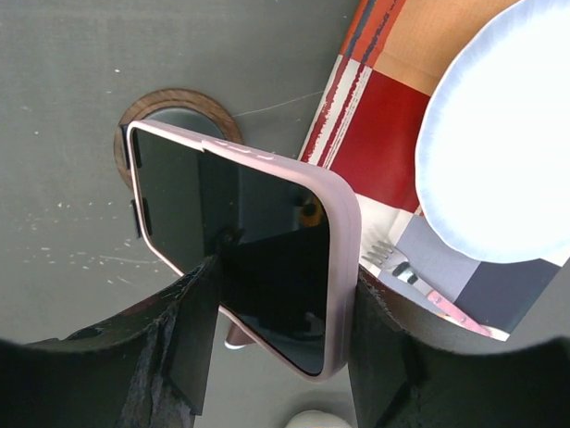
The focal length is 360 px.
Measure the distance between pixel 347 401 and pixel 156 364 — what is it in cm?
39.7

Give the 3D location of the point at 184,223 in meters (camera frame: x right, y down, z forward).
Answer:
(-0.047, 0.005, 0.169)

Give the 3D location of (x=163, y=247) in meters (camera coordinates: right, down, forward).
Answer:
(-0.066, 0.018, 0.198)

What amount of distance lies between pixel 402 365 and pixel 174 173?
125mm

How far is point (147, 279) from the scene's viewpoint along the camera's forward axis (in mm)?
313

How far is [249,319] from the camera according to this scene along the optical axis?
0.483 feet

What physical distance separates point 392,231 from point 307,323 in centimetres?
22.4

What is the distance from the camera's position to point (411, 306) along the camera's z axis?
0.094 m

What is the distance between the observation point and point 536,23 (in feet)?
0.781

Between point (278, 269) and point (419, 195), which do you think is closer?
point (278, 269)

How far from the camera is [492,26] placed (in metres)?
0.229

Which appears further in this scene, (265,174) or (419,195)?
(419,195)

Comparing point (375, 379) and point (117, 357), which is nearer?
point (117, 357)

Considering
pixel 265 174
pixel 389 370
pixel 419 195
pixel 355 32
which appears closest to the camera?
pixel 389 370

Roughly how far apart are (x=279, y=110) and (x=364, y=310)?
199 mm

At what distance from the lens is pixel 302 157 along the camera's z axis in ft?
0.908

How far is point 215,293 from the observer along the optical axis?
0.448ft

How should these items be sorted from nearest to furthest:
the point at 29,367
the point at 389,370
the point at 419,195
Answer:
the point at 29,367
the point at 389,370
the point at 419,195

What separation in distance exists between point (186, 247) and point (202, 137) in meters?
0.057

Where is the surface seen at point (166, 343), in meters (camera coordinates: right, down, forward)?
(-0.026, 0.029, 0.080)

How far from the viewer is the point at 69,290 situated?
306 millimetres

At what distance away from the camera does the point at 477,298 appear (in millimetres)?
375

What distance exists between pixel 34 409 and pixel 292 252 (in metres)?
0.080
